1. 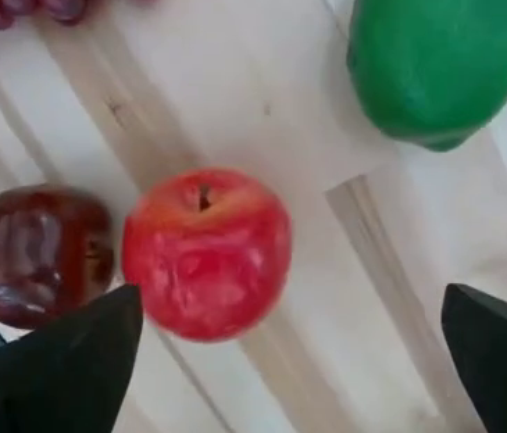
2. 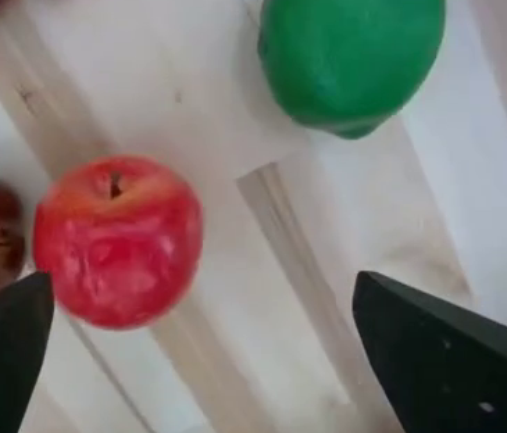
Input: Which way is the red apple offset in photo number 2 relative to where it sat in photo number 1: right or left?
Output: left
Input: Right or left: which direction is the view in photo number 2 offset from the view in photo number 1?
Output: right
